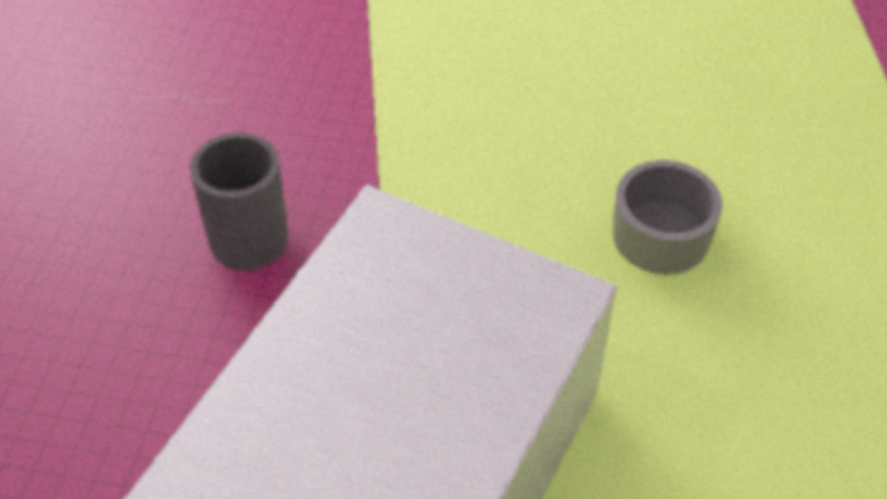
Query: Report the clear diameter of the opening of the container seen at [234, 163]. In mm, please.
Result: 27
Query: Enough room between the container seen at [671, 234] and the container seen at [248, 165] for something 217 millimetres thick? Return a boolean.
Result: false
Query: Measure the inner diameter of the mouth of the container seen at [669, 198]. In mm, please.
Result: 34
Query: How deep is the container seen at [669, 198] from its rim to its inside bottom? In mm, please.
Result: 20
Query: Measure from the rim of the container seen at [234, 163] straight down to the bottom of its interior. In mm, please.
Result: 36
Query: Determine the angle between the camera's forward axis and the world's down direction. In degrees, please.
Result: 39
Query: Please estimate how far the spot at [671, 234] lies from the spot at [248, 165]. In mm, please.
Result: 161
